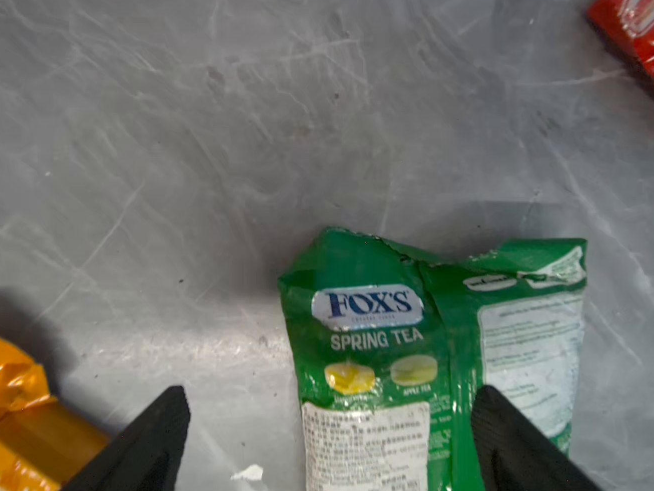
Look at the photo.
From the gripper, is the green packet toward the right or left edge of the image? right
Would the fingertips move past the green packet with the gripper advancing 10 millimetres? no
